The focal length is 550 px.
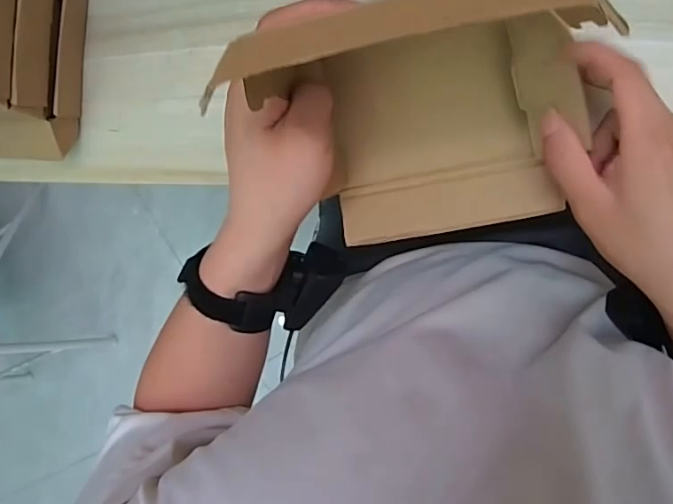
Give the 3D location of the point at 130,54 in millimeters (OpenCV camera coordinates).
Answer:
(-162, -147, 382)

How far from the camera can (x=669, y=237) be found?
25.4 centimetres

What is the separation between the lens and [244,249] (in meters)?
0.324

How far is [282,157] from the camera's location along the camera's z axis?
0.936 feet

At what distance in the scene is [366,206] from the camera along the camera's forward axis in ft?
1.163

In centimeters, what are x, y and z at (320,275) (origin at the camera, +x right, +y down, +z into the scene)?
(-1.1, 1.6, 37.4)

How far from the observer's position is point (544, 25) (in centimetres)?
26.8

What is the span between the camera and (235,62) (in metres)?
0.211

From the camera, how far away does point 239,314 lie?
355 mm

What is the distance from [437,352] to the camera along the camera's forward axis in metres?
0.299

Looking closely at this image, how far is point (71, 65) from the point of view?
37.6 cm
